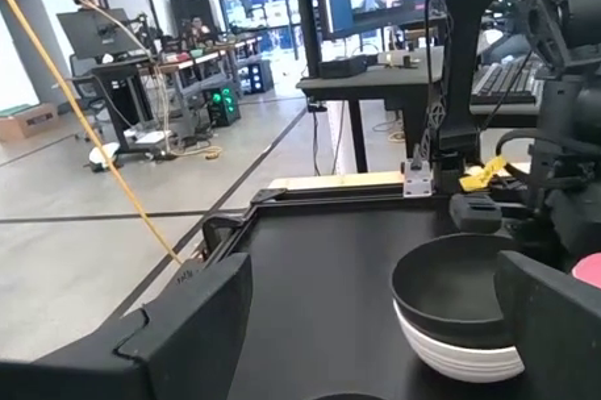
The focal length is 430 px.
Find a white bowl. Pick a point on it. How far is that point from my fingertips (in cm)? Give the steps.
Where the fingertips would meet: at (376, 274), depth: about 11.0 cm
White bowl: at (466, 351), depth: about 35.0 cm
Forward = object depth - fingertip depth = 35.0 - 11.0 = 24.0 cm
Right of the fingertips: about 9.6 cm
Down from the fingertips: about 10.6 cm
Straight-line distance = sqrt(forward^2 + right^2 + down^2) = sqrt(24.0^2 + 9.6^2 + 10.6^2) = 27.9 cm
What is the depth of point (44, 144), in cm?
522.8
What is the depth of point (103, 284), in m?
2.25
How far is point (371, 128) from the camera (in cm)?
378.4
